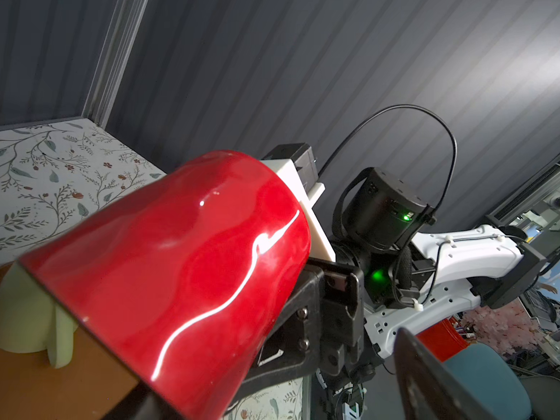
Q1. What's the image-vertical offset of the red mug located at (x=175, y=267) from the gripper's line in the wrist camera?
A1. Up by 4.0 cm.

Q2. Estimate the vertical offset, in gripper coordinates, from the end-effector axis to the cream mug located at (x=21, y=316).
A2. Down by 12.0 cm.

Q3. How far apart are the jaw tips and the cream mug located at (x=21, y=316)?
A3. Roughly 32.4 cm.

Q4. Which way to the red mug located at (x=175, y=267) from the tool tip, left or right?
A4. Left.

